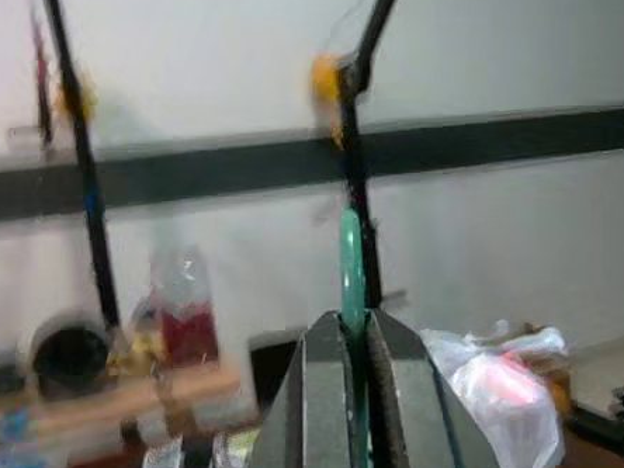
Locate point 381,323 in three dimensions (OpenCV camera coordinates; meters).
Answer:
(0.012, 0.015, 0.097)

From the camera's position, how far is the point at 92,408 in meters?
1.054

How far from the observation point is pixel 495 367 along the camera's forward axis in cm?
75.6

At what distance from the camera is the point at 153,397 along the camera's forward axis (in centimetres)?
107.0

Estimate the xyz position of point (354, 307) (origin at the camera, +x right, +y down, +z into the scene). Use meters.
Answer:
(0.008, 0.014, 0.105)

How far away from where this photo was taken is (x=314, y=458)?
0.069 metres

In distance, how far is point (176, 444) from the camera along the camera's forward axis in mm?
598

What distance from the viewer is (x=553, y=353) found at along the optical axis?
0.818 m

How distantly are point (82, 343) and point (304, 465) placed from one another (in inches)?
43.95

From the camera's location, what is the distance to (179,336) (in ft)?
3.966

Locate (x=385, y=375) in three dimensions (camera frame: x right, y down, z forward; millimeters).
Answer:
(11, 21, 85)

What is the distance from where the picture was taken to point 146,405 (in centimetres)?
104.0

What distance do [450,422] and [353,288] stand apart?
3.8 cm

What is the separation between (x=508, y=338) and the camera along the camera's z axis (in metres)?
0.814

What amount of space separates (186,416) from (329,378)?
1.113 meters
